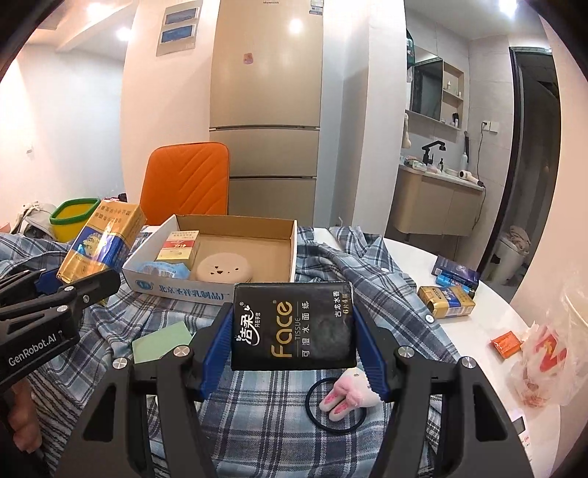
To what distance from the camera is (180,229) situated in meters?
0.406

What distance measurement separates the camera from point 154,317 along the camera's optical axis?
0.230m

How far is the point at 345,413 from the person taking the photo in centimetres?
14.3

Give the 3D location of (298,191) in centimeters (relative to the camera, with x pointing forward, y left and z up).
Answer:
(107.9, -2.1, 27.8)

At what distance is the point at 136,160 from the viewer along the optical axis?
133.1cm

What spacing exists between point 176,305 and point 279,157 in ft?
2.917

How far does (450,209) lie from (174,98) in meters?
2.058

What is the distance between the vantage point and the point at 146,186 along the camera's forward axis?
64.5 cm

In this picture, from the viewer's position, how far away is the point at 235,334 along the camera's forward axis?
0.102 metres

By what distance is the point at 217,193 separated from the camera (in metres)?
0.606

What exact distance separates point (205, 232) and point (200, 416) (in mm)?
333

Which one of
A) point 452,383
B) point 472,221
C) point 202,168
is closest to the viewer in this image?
point 452,383

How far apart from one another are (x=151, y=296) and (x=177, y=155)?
1.745 feet

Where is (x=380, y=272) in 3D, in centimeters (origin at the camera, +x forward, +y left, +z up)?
(29.9, -12.1, -3.4)

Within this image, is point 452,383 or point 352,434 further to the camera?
point 352,434

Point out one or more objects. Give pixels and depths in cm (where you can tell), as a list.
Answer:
- black tissue pack [294, 325]: 10.4 cm
- desk [489, 313]
- cardboard box [221, 291]: 24.9 cm
- gold pack [101, 241]: 12.5 cm

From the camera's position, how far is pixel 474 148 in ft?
4.322

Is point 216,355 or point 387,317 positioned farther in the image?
point 387,317
